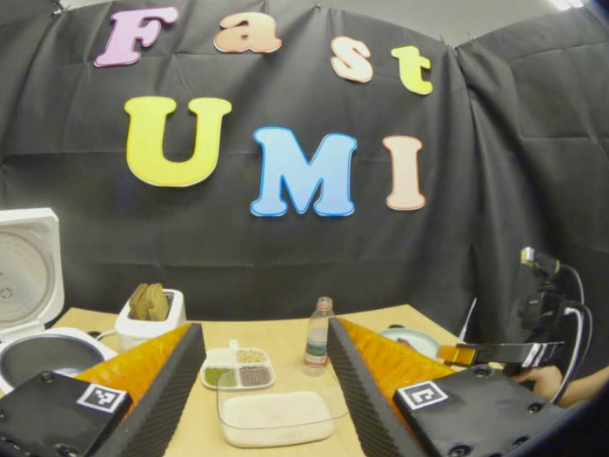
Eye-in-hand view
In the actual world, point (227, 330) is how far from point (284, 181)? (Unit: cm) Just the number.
56.8
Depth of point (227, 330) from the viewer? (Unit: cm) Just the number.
78.6
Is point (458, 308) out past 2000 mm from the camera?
no
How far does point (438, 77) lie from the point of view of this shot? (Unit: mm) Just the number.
999
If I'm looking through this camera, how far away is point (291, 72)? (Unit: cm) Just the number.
83.3
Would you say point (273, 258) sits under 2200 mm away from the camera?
yes
